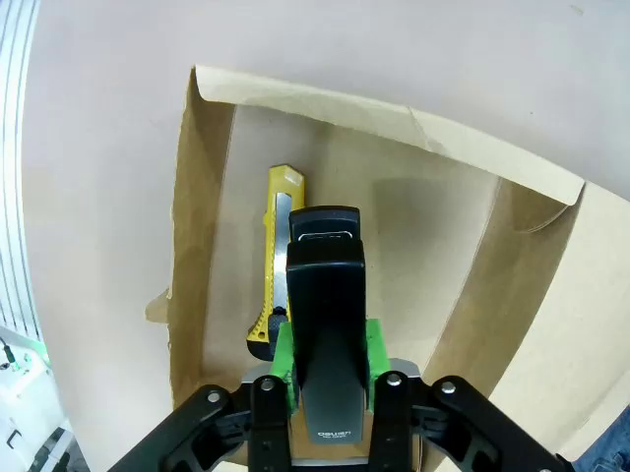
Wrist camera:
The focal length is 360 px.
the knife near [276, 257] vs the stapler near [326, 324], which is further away The knife
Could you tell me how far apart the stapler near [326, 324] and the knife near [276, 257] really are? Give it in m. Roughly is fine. 0.12m
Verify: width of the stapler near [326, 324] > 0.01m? Yes
